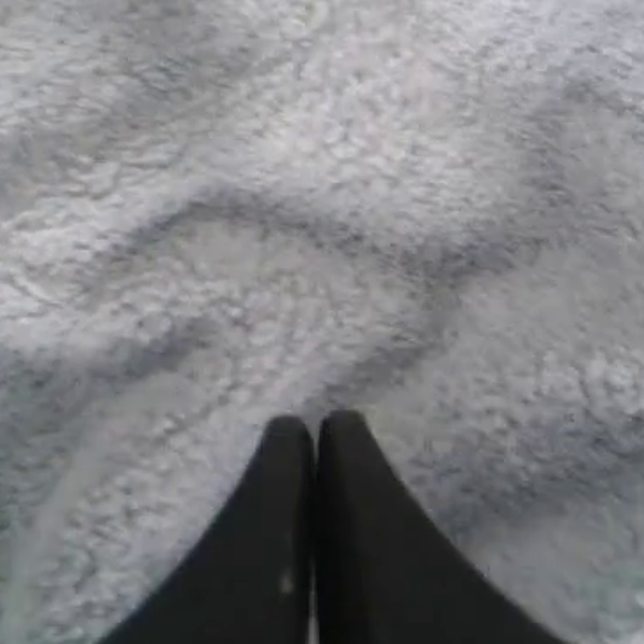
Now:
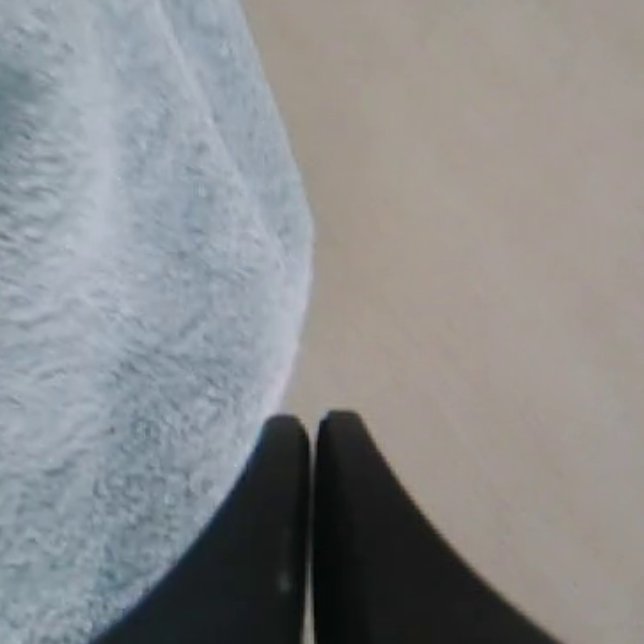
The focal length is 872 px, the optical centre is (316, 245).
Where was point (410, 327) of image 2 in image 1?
out of view
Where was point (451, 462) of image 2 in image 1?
out of view
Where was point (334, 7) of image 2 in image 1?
out of view
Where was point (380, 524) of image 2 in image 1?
on the gripper
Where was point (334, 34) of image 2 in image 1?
out of view
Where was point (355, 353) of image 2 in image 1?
out of view
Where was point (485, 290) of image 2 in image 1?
out of view
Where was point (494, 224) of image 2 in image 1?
out of view
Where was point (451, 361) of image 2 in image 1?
out of view
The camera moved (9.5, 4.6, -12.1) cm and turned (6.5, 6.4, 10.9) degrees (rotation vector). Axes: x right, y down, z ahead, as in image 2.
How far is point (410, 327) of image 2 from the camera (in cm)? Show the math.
In image 1: out of view, so can't triangulate
Estimated depth: about 28.7 cm
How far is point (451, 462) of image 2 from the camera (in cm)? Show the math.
In image 1: out of view, so can't triangulate
Estimated depth: about 28.1 cm
